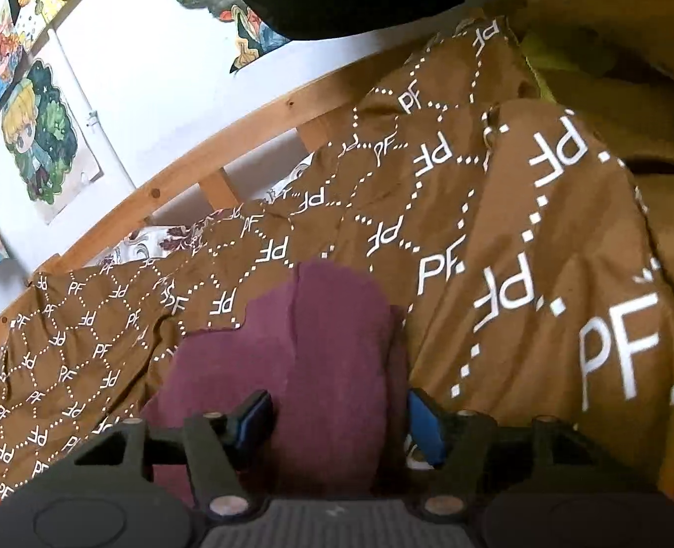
**Question:** What distance is the spot at pixel x=604, y=99 from the camera at?
**Answer:** around 170 mm

**Question:** Please tell me the depth of the wooden bed rail at x=215, y=166 as seen from the camera.
**Answer:** around 561 mm

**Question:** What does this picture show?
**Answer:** A black gripper with blue-tipped fingers is at a folded maroon cloth lying on brown fabric with white lettering, beside a wooden rail and a white wall with colourful pictures.

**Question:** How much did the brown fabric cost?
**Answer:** The photo can't tell us its price.

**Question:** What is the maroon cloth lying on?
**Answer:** It is lying on the brown patterned fabric.

